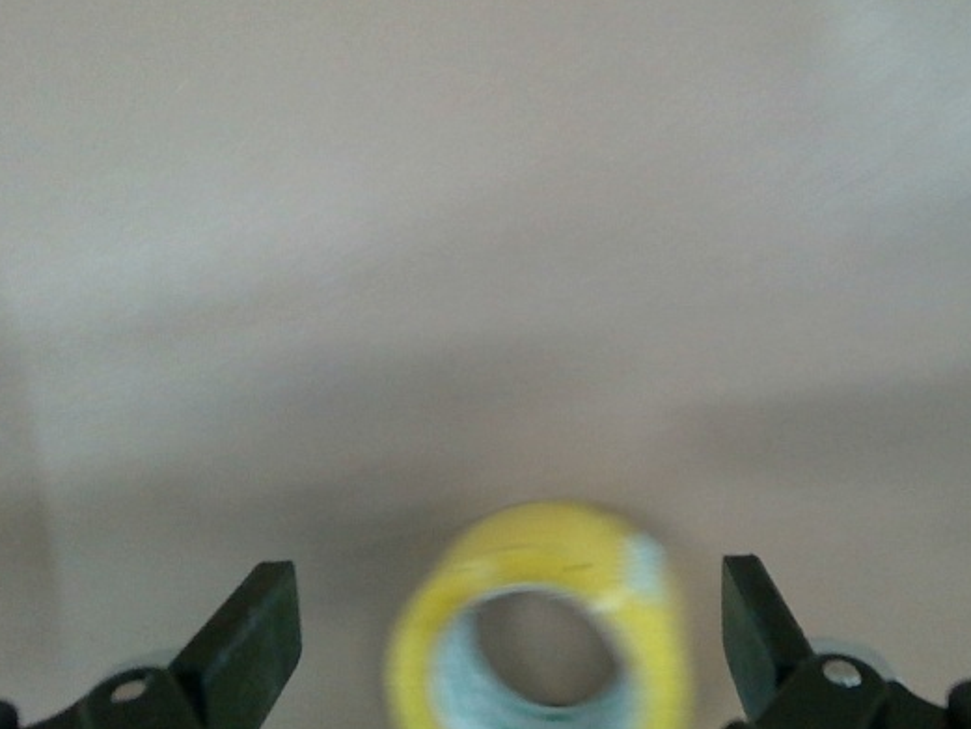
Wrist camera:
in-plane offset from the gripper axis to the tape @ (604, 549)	Right 28 millimetres, down 43 millimetres.
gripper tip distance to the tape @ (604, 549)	114 millimetres.
